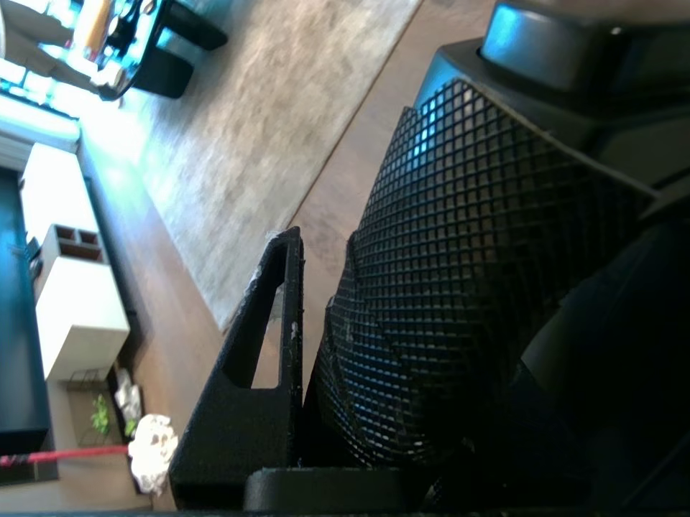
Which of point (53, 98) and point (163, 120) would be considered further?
point (53, 98)

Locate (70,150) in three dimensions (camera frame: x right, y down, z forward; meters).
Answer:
(-2.419, -0.953, 3.875)

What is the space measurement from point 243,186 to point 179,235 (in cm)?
57.8

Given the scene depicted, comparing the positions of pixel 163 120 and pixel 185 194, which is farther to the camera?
pixel 163 120

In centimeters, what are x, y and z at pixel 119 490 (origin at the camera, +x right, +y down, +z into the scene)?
(-111.3, 114.9, 217.0)

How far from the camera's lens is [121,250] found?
2948 millimetres

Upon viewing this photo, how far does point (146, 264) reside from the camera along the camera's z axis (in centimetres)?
267.1

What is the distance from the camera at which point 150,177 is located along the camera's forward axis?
2834 mm

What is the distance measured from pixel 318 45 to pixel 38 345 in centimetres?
224.3

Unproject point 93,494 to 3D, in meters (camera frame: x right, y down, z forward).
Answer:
(-1.206, 1.131, 2.092)

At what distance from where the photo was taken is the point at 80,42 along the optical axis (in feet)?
7.666

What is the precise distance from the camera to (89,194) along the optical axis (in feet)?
11.595

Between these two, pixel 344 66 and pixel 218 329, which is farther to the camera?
pixel 218 329

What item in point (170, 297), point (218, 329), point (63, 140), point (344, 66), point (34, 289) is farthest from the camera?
point (63, 140)

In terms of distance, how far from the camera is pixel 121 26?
7.434 feet

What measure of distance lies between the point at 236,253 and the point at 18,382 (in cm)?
140.7

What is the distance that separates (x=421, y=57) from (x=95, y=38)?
187.9 centimetres

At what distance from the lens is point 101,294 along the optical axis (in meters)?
2.538

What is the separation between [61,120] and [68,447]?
3.019m

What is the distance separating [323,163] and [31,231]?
8.258ft

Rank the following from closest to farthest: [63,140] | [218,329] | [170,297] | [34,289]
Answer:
1. [218,329]
2. [170,297]
3. [34,289]
4. [63,140]

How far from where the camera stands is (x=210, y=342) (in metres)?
2.097

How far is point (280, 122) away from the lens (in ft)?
6.677
